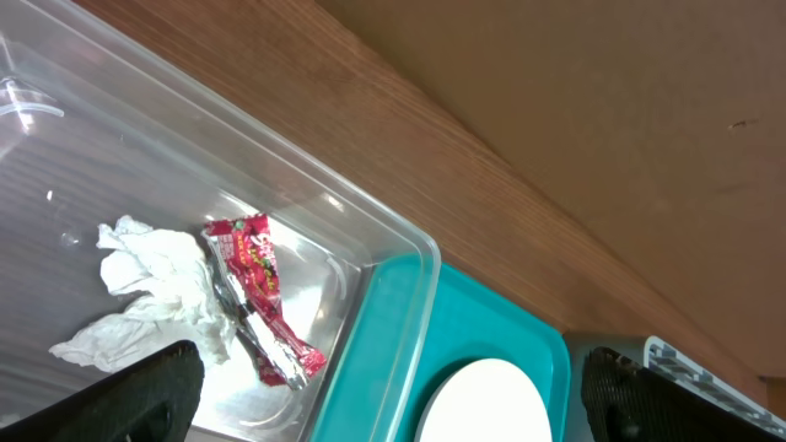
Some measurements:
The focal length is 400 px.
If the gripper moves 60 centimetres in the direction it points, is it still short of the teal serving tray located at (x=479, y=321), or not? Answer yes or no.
no
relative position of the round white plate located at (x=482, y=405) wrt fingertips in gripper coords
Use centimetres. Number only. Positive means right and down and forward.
9.2, 28.3, 21.8
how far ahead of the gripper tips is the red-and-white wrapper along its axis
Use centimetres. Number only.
16.1
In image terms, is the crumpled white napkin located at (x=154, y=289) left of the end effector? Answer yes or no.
yes
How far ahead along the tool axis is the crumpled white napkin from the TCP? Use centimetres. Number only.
14.9
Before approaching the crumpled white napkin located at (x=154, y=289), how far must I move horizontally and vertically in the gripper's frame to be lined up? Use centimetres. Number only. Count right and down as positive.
-16.1, 8.6
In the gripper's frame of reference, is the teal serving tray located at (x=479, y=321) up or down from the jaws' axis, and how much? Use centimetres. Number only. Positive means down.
22.1
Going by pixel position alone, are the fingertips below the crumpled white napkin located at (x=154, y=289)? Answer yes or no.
yes
